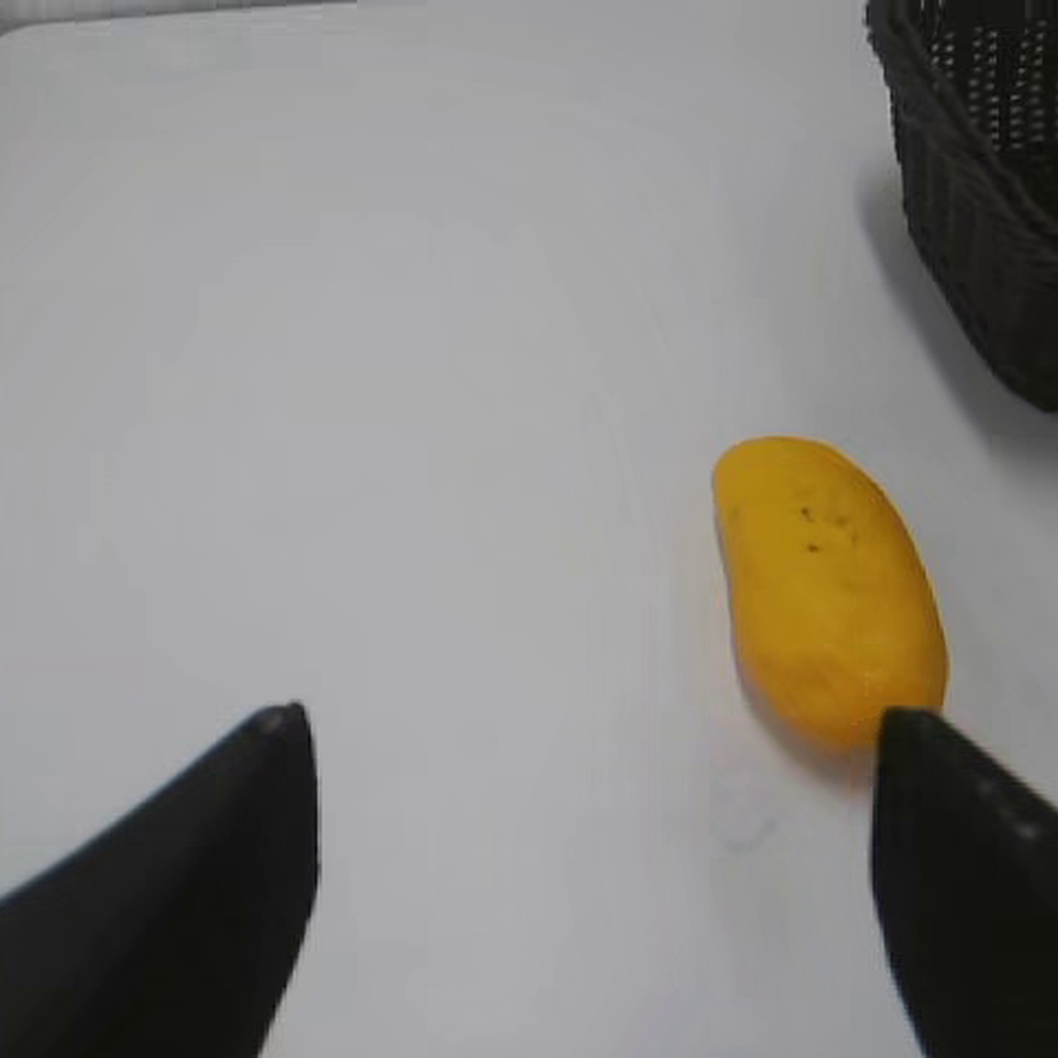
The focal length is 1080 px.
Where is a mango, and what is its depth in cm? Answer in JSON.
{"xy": [827, 587], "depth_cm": 32.2}
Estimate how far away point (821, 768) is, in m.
0.339
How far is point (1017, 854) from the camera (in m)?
0.086
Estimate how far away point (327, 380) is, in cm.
43.9
